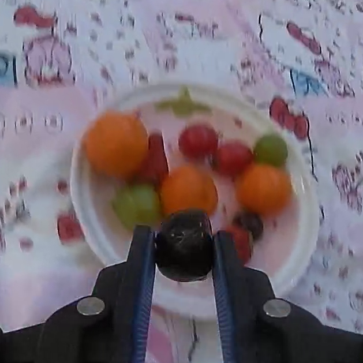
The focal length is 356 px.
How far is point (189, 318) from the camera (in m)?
0.221
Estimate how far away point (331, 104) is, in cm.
37.6
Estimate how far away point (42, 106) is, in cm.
25.7
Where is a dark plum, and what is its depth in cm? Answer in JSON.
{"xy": [184, 244], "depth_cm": 11.9}
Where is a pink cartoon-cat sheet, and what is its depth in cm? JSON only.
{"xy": [7, 22], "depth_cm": 29.6}
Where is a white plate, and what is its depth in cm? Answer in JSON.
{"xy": [88, 207], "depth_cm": 22.7}
